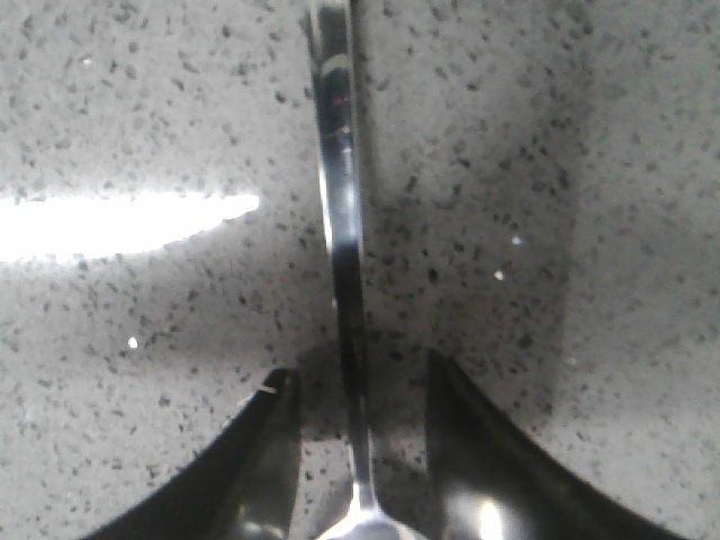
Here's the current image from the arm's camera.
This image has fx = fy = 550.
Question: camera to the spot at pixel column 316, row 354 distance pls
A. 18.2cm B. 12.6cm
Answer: B. 12.6cm

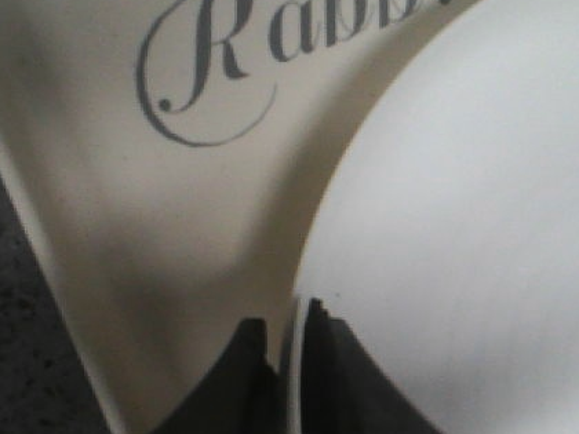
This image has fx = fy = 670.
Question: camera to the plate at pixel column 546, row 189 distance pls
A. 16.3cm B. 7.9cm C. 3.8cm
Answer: A. 16.3cm

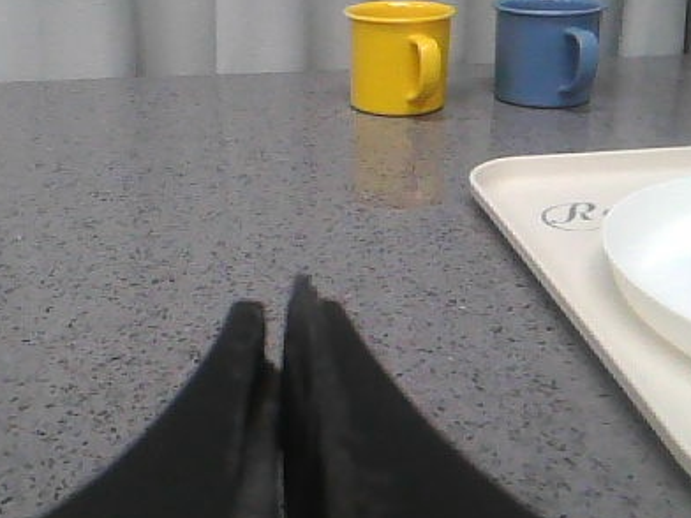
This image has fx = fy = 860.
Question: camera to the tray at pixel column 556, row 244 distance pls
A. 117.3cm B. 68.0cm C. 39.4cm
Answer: C. 39.4cm

